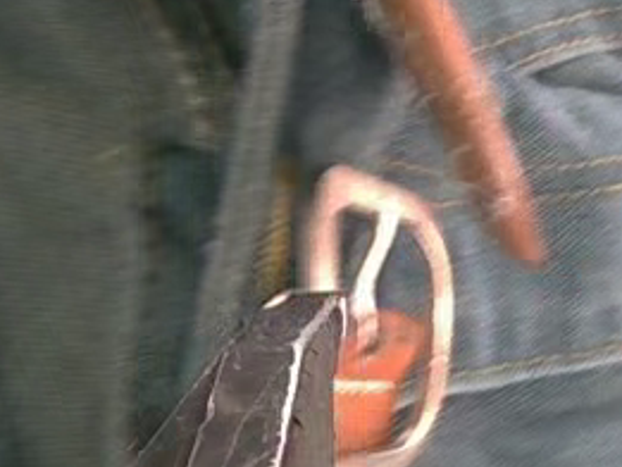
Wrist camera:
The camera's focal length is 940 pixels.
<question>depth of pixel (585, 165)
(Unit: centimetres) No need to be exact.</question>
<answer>approx. 21 cm</answer>
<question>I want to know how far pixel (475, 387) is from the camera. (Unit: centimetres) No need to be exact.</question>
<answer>approx. 18 cm</answer>
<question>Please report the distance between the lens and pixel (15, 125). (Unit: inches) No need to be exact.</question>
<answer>approx. 6 in</answer>
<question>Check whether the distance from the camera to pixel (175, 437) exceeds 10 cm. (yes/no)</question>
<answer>no</answer>
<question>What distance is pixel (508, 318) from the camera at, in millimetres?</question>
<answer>approx. 188 mm</answer>
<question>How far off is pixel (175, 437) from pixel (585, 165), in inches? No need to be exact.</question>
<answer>approx. 6 in</answer>
